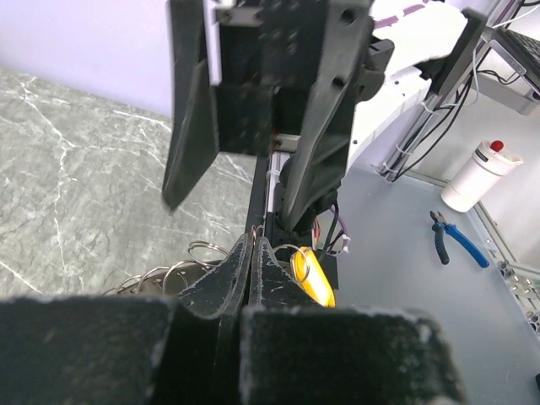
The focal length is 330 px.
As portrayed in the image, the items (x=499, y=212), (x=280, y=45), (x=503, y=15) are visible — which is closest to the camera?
(x=280, y=45)

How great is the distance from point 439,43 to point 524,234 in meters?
0.954

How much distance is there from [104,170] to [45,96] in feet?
0.803

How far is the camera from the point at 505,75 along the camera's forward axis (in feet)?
2.175

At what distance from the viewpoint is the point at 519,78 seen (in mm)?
656

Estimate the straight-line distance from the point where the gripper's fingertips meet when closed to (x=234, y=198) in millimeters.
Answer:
448

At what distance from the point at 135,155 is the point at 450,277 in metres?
0.621

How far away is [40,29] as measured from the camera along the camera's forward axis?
655 mm

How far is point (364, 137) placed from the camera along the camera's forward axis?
0.461 m

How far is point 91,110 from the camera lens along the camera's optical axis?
65.0cm

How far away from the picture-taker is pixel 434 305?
54.7 cm

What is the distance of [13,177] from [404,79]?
0.589m

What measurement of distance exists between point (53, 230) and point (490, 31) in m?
0.717

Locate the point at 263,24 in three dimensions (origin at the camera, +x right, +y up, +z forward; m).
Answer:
(-0.003, 0.104, 0.190)

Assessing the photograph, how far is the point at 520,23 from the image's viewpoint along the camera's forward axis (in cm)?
56.4

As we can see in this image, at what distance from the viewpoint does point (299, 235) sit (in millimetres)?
556

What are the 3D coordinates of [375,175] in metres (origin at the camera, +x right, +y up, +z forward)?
(0.258, 0.069, 0.797)

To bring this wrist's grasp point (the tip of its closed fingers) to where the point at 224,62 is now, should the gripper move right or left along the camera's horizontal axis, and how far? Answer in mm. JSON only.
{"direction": "left", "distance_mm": 23}

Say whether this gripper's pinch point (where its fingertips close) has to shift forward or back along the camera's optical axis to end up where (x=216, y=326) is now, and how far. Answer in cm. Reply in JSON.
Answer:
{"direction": "back", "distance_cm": 10.3}

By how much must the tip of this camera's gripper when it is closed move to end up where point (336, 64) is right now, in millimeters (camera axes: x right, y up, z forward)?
(41, 90, 21)

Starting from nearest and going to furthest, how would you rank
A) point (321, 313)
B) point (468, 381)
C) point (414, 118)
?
point (321, 313) → point (468, 381) → point (414, 118)

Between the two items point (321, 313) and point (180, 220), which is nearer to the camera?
point (321, 313)

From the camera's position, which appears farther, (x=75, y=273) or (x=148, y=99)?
(x=148, y=99)

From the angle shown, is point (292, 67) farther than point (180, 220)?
No

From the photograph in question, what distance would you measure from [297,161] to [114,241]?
0.375m

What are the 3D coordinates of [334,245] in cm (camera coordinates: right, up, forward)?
(11.3, -7.1, 57.1)

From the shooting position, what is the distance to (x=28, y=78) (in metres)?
0.662
